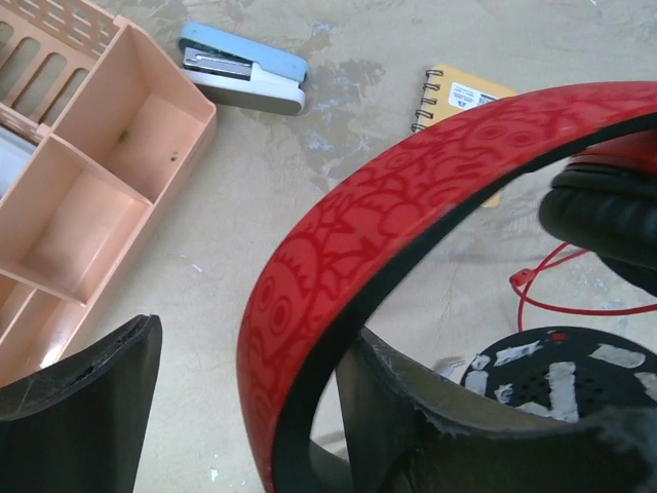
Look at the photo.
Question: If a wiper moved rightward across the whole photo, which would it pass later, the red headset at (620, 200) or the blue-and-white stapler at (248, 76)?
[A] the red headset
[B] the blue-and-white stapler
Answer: [A] the red headset

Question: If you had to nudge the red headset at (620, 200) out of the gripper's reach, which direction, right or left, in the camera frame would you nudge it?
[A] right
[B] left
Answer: [A] right

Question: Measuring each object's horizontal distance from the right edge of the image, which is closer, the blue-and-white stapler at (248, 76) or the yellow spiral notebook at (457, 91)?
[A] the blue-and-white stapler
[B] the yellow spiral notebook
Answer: [B] the yellow spiral notebook

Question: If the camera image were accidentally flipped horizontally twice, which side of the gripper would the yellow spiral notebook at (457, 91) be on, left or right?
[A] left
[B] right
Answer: [B] right

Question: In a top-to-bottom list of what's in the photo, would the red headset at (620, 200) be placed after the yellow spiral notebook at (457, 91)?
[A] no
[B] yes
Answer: [B] yes

